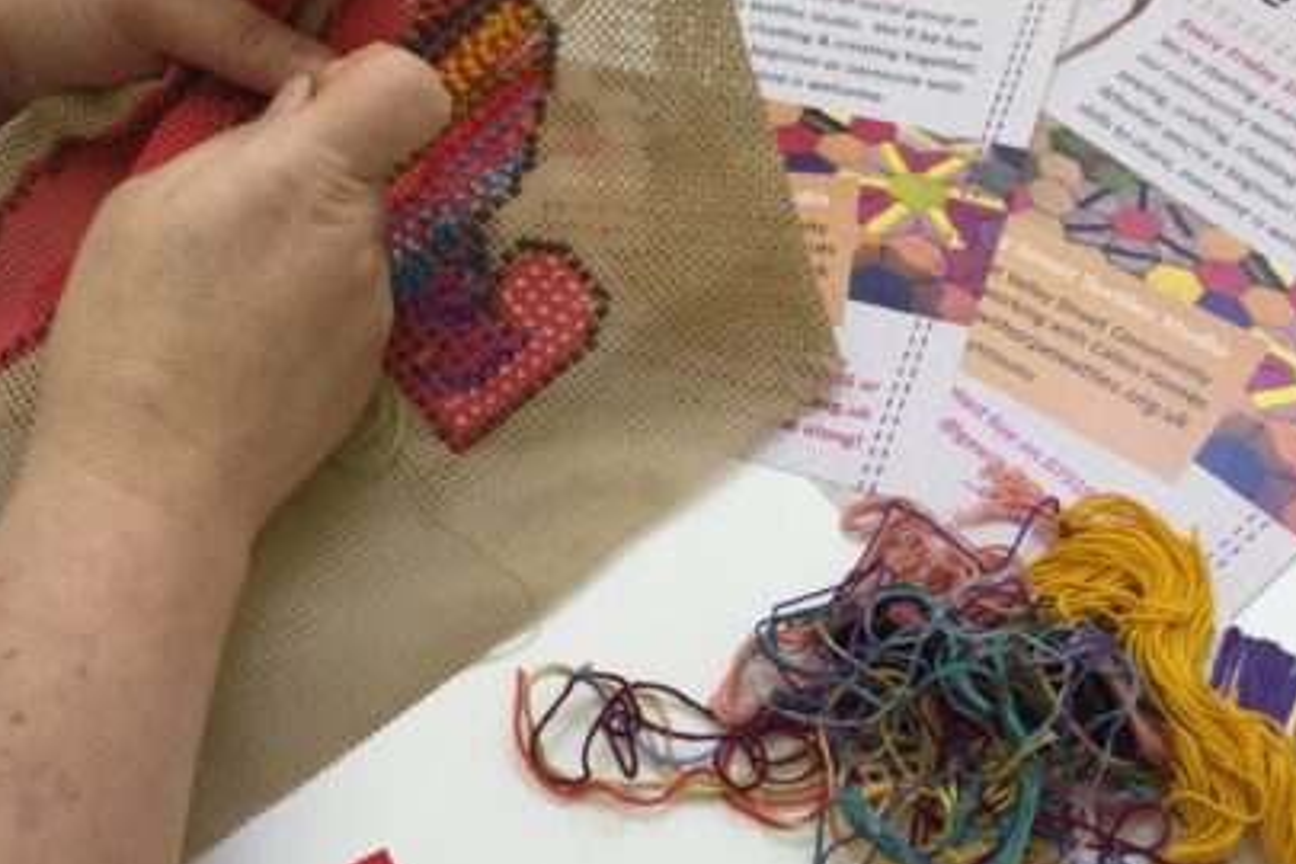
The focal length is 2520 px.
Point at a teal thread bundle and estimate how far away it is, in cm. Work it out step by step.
Position in the image: (907, 747)
Endpoints: (523, 683), (1176, 792)
Size in pixels = √((1176 − 523)² + (792 − 683)²) = 662 px
True size ≈ 18.7 cm
Depth = focal length × true size ÷ size in pixels = 2520 × 18.7 ÷ 662 = 71.2 cm
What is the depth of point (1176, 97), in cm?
83.8
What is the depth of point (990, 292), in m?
0.794
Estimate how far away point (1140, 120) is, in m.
0.831
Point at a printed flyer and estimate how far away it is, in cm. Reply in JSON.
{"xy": [894, 113], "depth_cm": 83.3}
